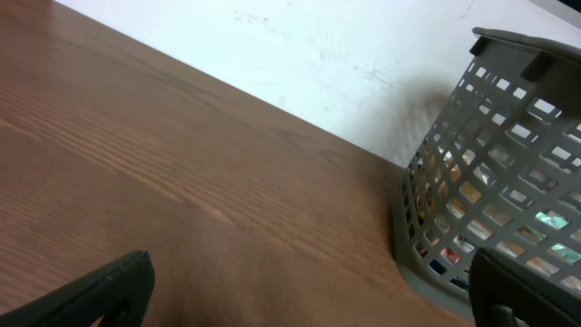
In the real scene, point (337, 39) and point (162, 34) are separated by 344mm, point to point.
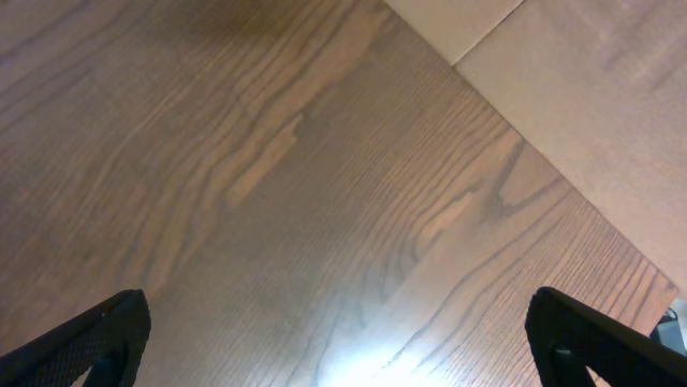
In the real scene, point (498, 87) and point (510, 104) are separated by 24mm, point to point.
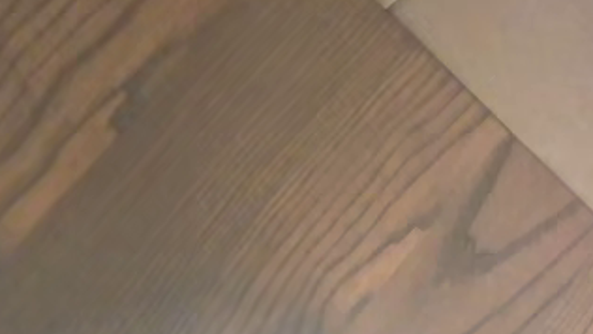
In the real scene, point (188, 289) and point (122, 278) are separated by 39mm, point to point.
